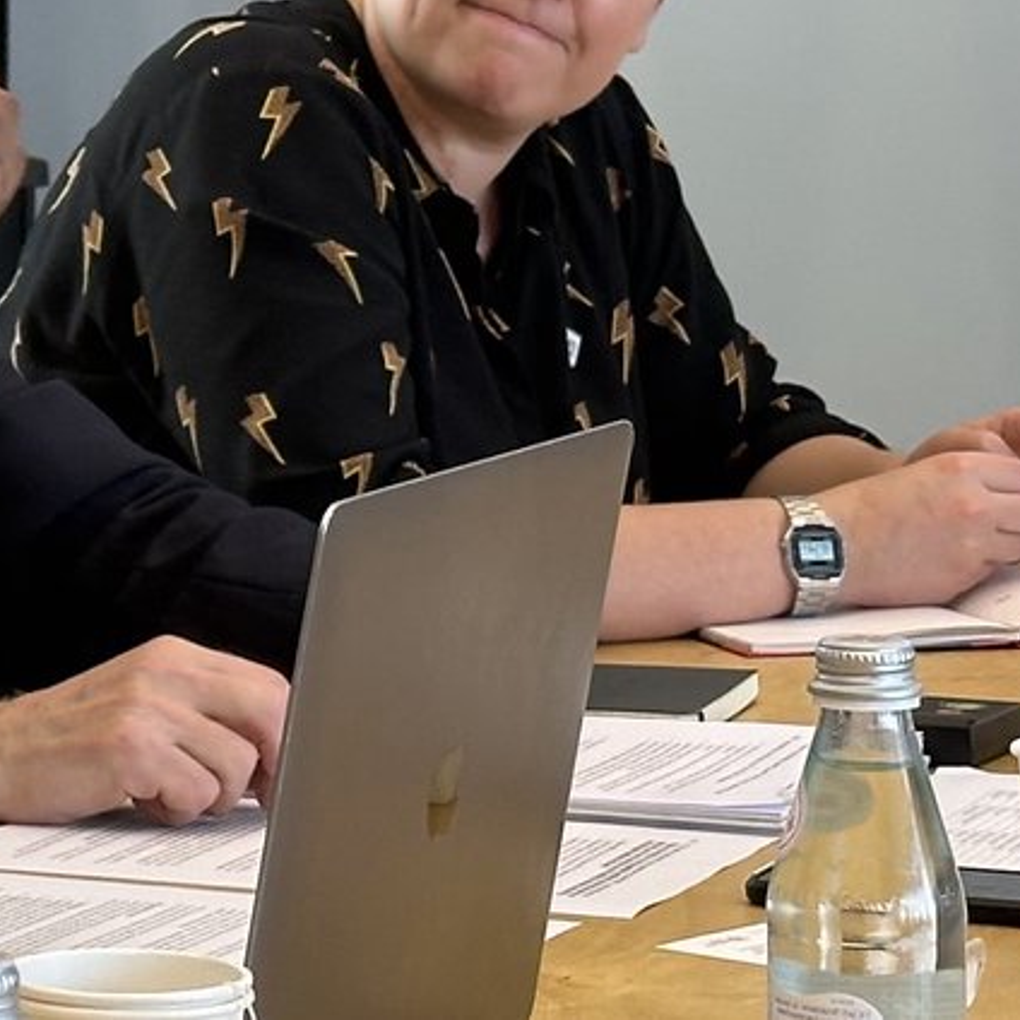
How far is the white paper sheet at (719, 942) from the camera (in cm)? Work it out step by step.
Edge pixels: (659, 946), (766, 946)
Real span ≈ 4.2 cm
Apparent span = 766 - 659 = 107 px
Focal length ≈ 8160 px
Distance = focal length * real span / apparent span = 8160 * 4.2 / 107 = 320.3 cm
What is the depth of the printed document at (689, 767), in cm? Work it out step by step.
Edge pixels: (575, 762), (799, 779)
Real span ≈ 9.5 cm
Apparent span = sqrt((799 - 575)^2 + (779 - 762)^2) = 225 px
Distance = focal length * real span / apparent span = 8160 * 9.5 / 225 = 344.5 cm
